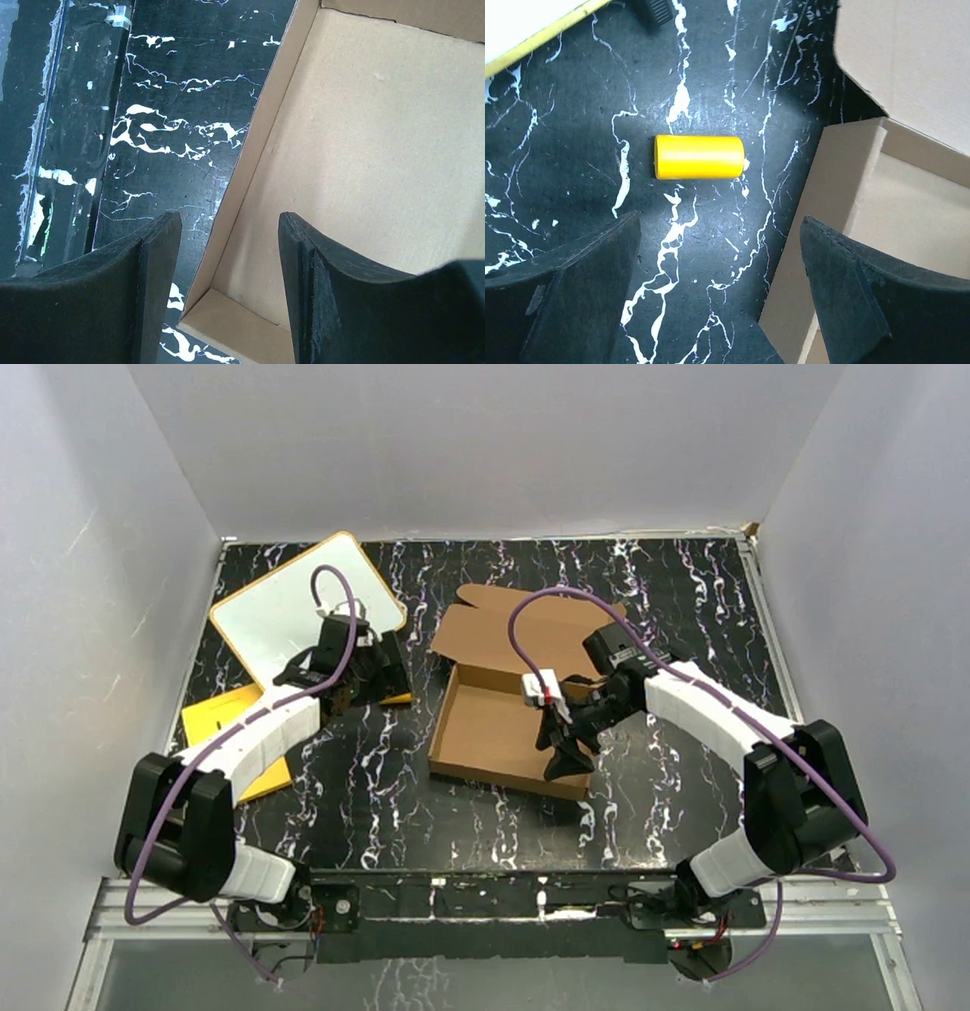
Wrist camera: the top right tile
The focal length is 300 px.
- find the forward offset of the short yellow cylinder at column 700, row 156 from the fingertips along the approach axis
- 56mm
- The short yellow cylinder at column 700, row 156 sideways from the fingers: how far?
- left 13mm
